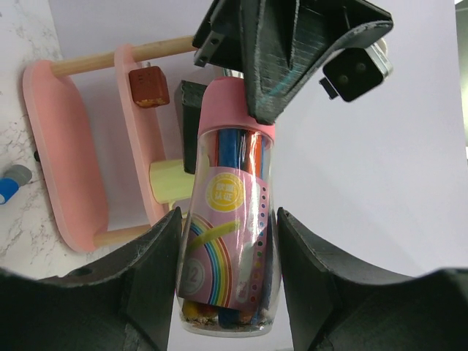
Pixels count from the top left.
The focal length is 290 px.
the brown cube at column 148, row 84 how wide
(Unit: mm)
62 millimetres
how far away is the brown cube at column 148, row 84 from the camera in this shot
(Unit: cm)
50.6 centimetres
